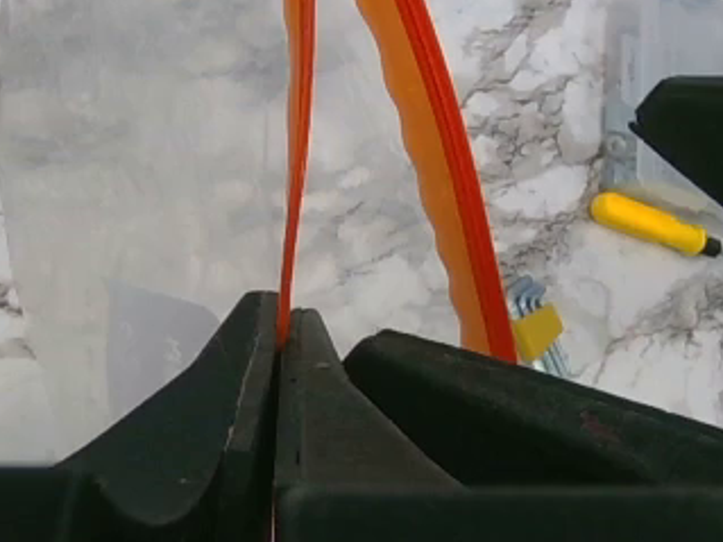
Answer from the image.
Prompt: How far away from the viewer does point column 486, row 103 sit? No need to be exact.
Response: 492mm

Prompt: what depth is point column 316, row 454 at
No need to be exact.
Response: 84mm

Prompt: Of point column 431, row 409 and point column 216, row 445, which is a longer way from the camera?
Response: Point column 431, row 409

Prompt: Range to point column 604, row 459? No need to be exact.
Response: 96mm

Prompt: Depth check: which is nearer the camera, point column 320, row 540 or point column 549, row 173?
Response: Point column 320, row 540

Prompt: how far is point column 316, row 454 from point column 486, row 103 in real life
No need to be exact.
Response: 428mm

